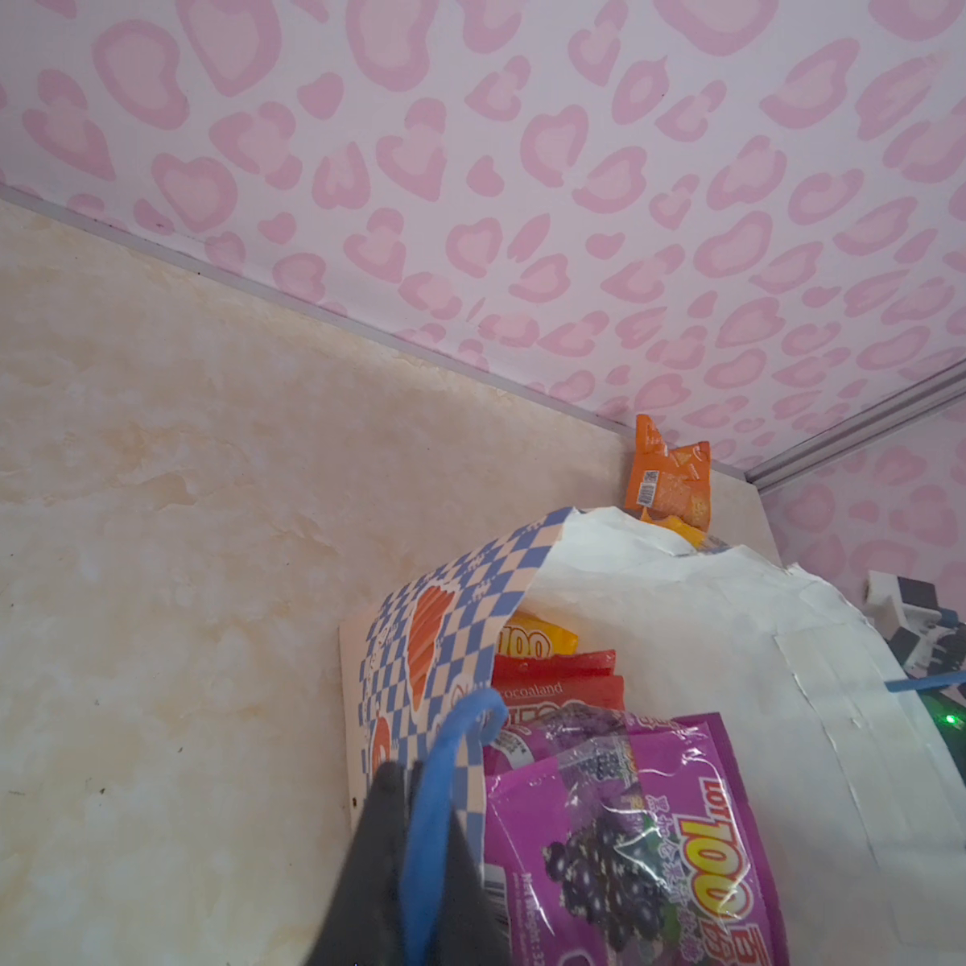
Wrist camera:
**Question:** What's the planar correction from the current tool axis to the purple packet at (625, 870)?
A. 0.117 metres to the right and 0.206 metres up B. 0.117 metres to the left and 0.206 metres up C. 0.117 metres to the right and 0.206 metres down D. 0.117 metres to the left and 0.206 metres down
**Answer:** C. 0.117 metres to the right and 0.206 metres down

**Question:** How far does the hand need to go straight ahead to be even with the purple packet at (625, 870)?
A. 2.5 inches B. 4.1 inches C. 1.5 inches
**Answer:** B. 4.1 inches

